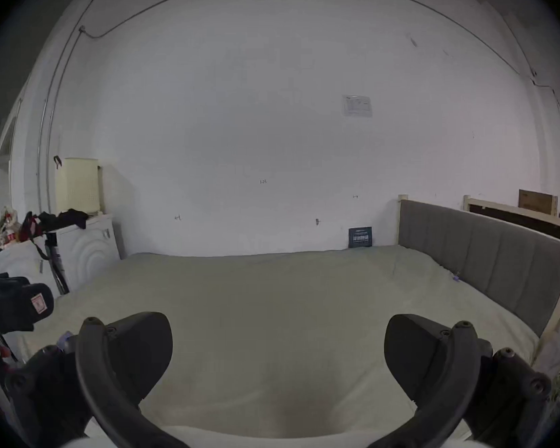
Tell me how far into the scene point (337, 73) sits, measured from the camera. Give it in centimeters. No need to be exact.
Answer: 107 centimeters
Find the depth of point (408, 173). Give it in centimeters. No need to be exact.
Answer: 120 centimeters
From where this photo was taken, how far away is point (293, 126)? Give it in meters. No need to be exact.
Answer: 1.15 meters
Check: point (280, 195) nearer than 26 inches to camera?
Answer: No
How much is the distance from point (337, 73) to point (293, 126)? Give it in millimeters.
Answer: 550 millimeters
